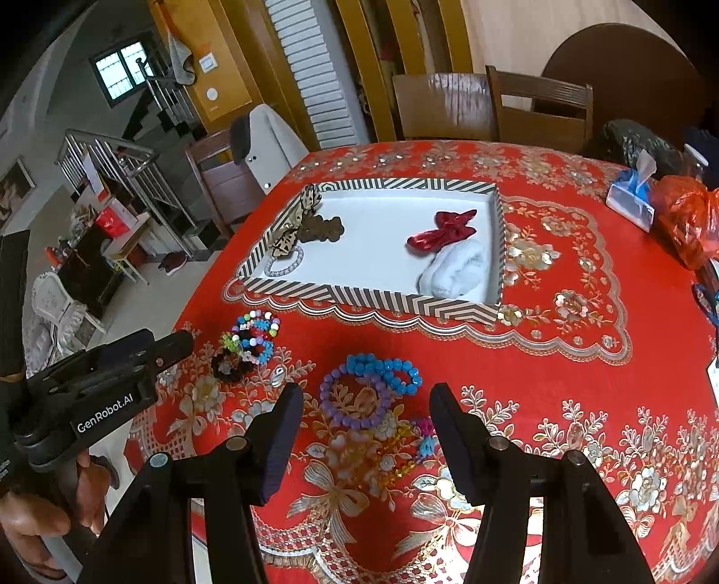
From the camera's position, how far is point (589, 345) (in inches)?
8.68

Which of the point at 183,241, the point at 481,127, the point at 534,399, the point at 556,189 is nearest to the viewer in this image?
the point at 534,399

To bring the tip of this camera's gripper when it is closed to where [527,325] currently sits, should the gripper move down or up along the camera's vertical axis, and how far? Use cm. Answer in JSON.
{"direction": "up", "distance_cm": 2.9}

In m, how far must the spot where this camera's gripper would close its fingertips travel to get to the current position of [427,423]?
0.127

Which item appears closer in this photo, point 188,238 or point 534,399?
point 534,399

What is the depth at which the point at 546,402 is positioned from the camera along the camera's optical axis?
0.207 m

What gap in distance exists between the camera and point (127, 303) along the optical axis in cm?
201.9

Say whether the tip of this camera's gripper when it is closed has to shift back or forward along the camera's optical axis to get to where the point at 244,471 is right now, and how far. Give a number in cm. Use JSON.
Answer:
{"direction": "back", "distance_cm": 6.4}

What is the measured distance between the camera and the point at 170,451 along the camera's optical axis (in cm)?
26.3

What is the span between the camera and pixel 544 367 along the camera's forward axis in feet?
0.740

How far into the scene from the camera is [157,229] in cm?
193.3

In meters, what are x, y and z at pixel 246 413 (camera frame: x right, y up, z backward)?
(-0.128, -0.104, -0.274)

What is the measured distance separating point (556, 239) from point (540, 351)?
18.3 centimetres

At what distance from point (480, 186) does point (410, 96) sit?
29.08 inches

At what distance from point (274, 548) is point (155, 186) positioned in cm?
246.2

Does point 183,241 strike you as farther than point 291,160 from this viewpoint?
Yes

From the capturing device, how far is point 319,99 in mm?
880

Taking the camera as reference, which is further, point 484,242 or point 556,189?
point 556,189

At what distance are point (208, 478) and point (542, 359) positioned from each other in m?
0.279

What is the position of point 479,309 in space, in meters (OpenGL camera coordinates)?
(0.110, 0.009, -0.245)

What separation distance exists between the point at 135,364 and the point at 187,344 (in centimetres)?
5.3

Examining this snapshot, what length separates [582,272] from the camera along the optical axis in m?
0.268

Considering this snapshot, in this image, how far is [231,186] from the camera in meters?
0.919

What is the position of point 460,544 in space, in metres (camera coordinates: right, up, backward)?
(0.080, -0.184, -0.160)

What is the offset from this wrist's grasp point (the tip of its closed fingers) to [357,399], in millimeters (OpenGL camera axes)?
(-6, -40, -128)

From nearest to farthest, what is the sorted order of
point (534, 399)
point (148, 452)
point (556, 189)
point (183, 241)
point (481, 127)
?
point (534, 399)
point (148, 452)
point (556, 189)
point (481, 127)
point (183, 241)

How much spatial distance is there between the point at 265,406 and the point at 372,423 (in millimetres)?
118
